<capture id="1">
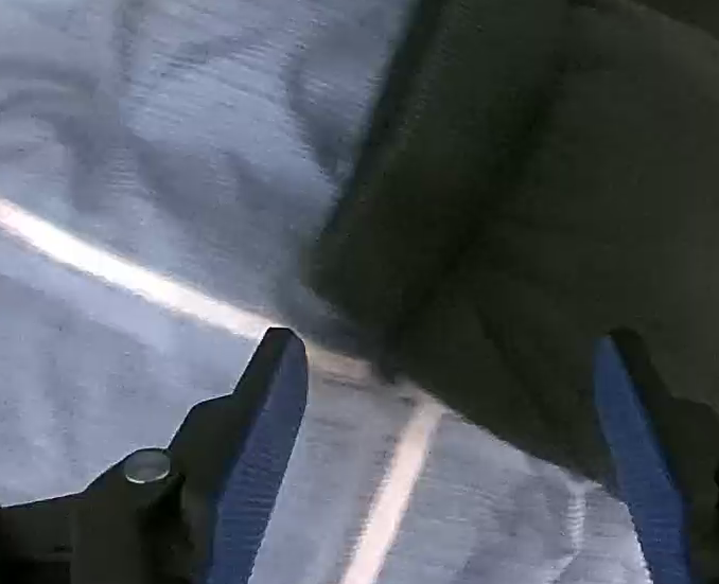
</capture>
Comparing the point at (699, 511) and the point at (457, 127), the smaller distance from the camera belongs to the point at (699, 511).
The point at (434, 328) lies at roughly 15.0 cm from the camera.
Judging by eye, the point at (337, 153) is 15.9 cm from the camera.
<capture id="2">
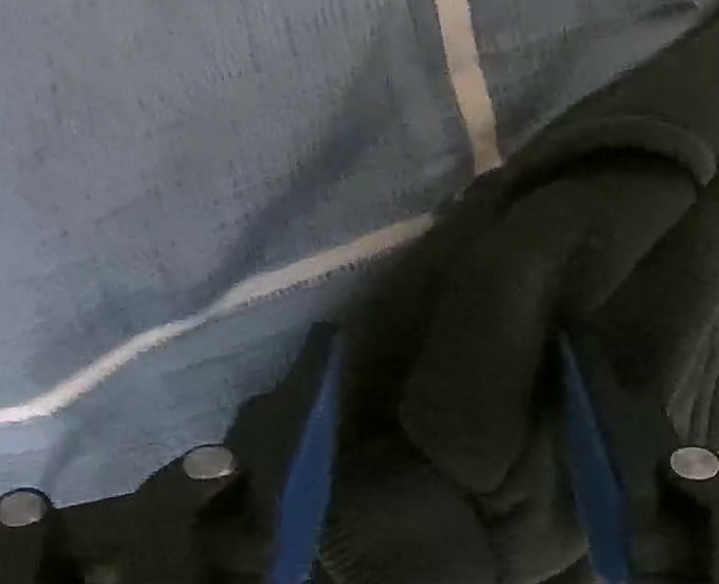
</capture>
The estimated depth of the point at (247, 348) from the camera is 15.2 cm.
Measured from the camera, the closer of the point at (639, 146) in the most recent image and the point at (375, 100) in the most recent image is the point at (639, 146) in the most recent image.
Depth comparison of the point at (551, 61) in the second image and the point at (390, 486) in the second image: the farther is the point at (551, 61) in the second image.
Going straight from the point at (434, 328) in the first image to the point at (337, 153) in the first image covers 4.9 cm.
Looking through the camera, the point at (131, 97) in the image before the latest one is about 15.0 cm away.
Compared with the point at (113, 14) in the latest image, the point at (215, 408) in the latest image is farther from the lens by 3.3 cm.
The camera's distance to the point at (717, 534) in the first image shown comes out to 6.7 cm.
